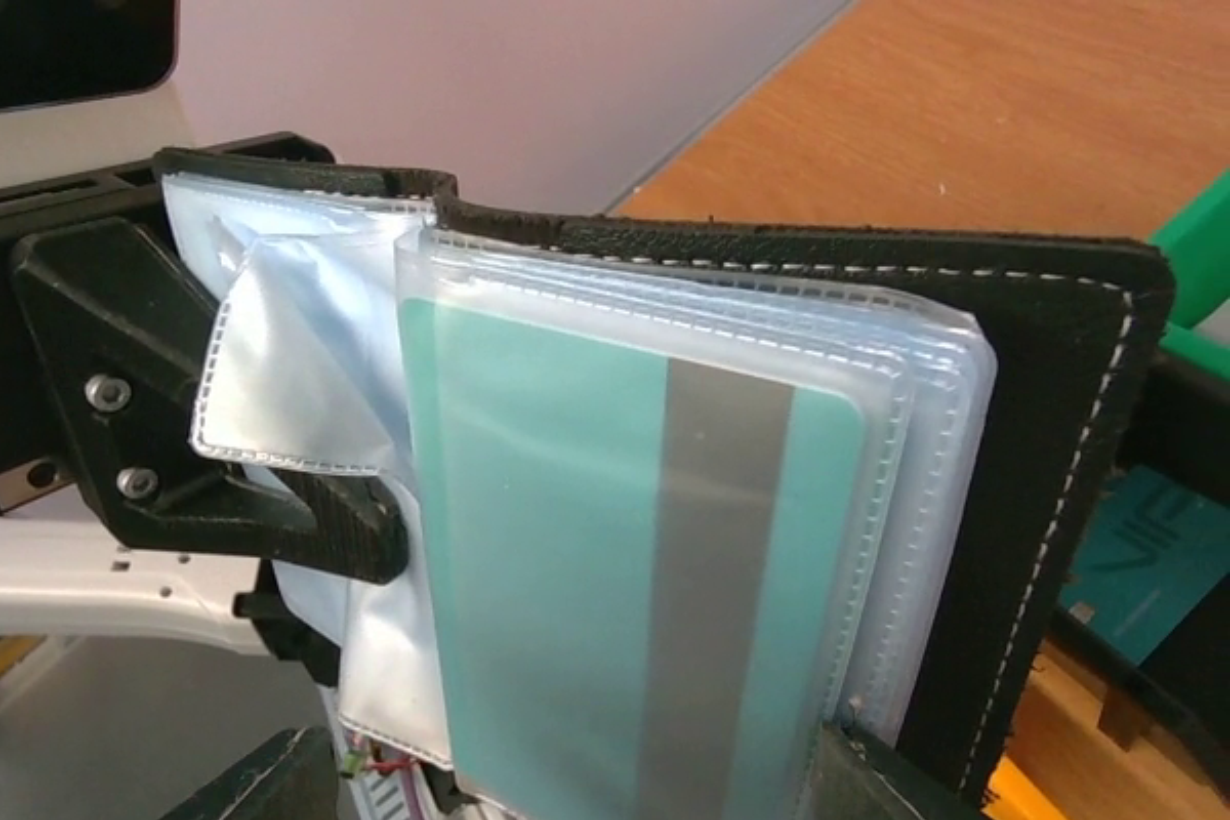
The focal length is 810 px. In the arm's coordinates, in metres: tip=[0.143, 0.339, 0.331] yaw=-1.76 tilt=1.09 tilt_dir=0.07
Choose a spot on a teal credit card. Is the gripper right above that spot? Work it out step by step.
Teal credit card: at (644, 542)
Where the gripper would land: (635, 802)
Gap right in the picture ≈ 0.015 m
Gap up in the picture ≈ 0.022 m
Picture right, in the arm's axes = (cos(yaw), sin(yaw)) = (cos(-1.76), sin(-1.76)) = (-0.188, -0.982)
Picture up, in the arm's axes = (-sin(yaw), cos(yaw)) = (0.982, -0.188)
Move = gap right × picture right + gap up × picture up = 0.015 × (-0.188, -0.982) + 0.022 × (0.982, -0.188) = (0.019, -0.019) m
Goal = tip + move = (0.143, 0.339) + (0.019, -0.019) = (0.162, 0.320) m
Distance to move = √(0.019² + (-0.019)²) = 0.027 m
Lined up (within 0.02 m)? 0.027 ≥ 0.02, so no
